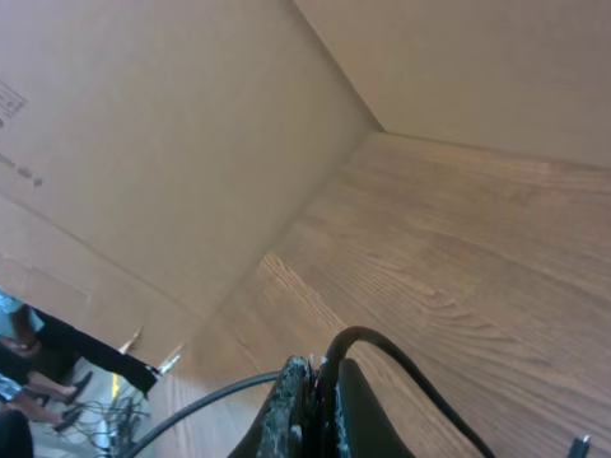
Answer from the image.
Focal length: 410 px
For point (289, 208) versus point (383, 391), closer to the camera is point (383, 391).
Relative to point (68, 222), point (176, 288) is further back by 12.9cm.
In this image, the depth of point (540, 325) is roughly 44.9cm.
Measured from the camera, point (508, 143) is 62.3cm away.
